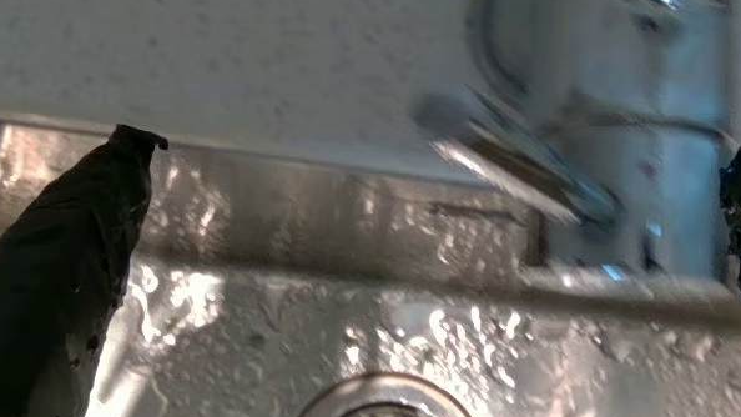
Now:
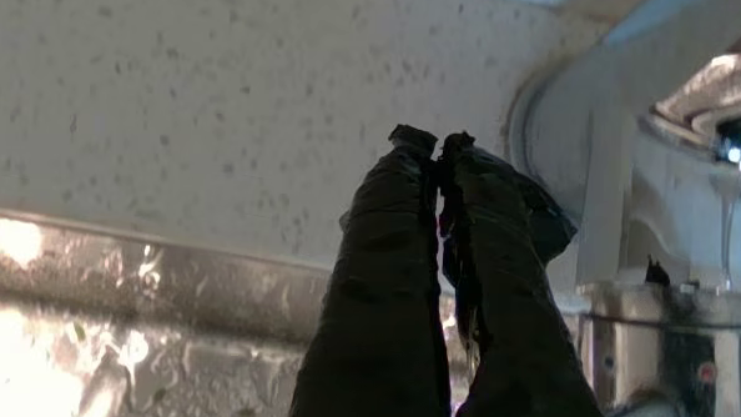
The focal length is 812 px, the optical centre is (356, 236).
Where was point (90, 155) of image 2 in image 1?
[84, 59]
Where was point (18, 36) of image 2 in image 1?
out of view
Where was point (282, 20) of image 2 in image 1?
out of view
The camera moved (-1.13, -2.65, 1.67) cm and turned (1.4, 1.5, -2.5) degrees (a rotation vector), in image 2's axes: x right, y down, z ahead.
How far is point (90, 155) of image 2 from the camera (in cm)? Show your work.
Match in image 1: (84, 59)
Lens distortion: small
With the camera's turn undone = (84, 59) rotated by (-1.4, -1.5, 2.5) degrees = (69, 66)
Parallax in y = 66 − 155 = -89 px
Pixels from centre = 66 − 236 = -170 px
Depth = (focal length × move down − pixels from centre × move ahead) ÷ parallax = (812 × (-2.65) − (-170) × 1.67) ÷ (-89) = (-2151.8 − (-283.9)) ÷ (-89) = -1867.9 ÷ (-89) = 21.0 cm
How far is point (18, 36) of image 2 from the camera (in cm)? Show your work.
Match in image 1: out of view, so can't triangulate
Depth ≈ 21.0 cm
